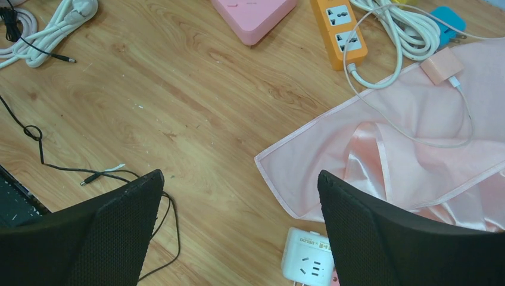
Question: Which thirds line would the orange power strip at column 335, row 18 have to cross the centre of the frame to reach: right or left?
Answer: left

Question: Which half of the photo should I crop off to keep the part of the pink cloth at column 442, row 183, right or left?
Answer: left

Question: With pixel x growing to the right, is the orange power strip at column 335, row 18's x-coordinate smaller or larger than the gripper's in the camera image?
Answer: larger

